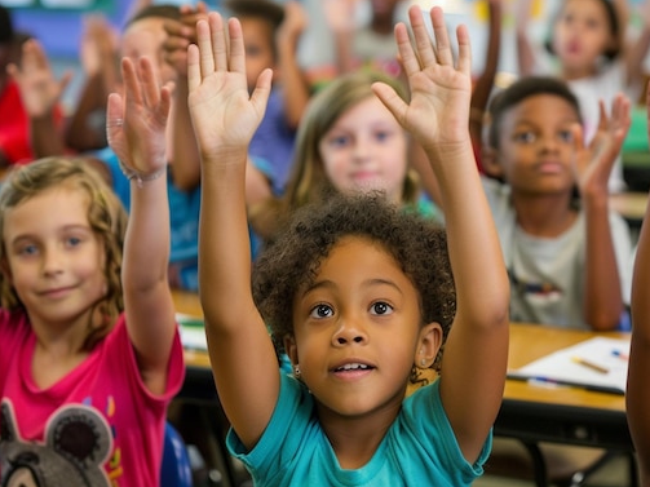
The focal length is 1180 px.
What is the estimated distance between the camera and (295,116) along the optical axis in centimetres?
503

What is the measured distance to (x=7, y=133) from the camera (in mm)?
4944

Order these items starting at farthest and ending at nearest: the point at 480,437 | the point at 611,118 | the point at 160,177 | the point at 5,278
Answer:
the point at 611,118 > the point at 5,278 > the point at 160,177 > the point at 480,437

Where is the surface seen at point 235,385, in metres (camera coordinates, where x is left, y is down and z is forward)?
(0.11, 0.18, 1.50)

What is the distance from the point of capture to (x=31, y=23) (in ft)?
27.4

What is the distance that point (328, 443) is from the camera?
1542 millimetres

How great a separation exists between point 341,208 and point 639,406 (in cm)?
48

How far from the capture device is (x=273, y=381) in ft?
5.03

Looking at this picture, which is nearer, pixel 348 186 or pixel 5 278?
pixel 5 278

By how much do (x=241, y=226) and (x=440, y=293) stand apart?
317 mm

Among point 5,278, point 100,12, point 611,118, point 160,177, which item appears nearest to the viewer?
point 160,177

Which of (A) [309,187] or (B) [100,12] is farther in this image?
(B) [100,12]

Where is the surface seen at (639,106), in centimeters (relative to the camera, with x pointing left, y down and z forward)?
(-160, -70, 597)

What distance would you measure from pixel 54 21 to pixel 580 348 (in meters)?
6.60

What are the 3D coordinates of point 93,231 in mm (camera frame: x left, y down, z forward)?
(407, -20, 2082)

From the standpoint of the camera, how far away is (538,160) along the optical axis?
115 inches

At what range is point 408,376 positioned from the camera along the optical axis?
5.06ft

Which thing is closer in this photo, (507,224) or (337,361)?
(337,361)

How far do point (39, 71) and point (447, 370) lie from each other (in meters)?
2.40

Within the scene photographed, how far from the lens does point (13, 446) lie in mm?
2020

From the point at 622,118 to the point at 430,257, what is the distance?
1.10 m

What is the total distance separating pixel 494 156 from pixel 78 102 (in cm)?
293

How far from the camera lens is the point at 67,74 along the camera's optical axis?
340cm
